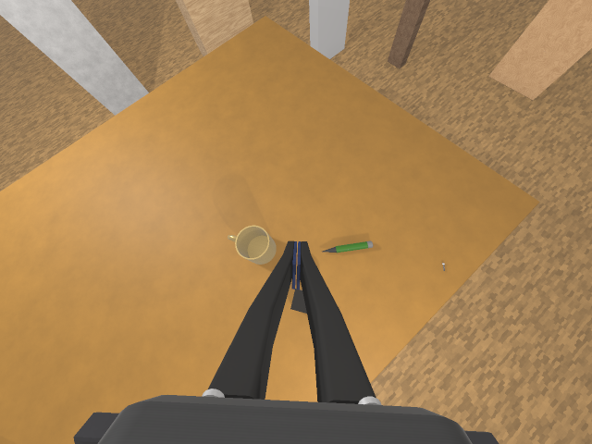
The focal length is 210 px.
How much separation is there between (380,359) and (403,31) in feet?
6.19

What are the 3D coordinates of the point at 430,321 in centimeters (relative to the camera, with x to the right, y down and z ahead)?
(67.1, 49.6, 106.6)

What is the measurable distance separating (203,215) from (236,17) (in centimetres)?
191.1

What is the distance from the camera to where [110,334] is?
53.3 cm

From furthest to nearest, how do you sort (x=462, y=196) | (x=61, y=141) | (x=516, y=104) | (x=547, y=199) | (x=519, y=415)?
(x=61, y=141) → (x=516, y=104) → (x=547, y=199) → (x=519, y=415) → (x=462, y=196)

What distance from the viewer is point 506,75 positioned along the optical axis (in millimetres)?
1421

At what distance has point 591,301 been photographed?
1031mm

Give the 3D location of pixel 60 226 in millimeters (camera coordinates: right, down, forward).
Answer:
(-710, 13, 645)

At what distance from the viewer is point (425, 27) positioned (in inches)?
67.09

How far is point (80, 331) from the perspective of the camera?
54.2cm

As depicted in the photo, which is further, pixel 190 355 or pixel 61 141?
pixel 61 141

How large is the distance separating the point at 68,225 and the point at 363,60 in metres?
2.01

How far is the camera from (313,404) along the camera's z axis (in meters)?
0.04

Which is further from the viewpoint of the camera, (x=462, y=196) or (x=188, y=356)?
(x=462, y=196)

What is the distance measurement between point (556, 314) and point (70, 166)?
2125 mm

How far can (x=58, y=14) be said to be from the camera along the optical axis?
3.819 ft

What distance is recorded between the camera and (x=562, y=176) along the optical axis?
1232mm
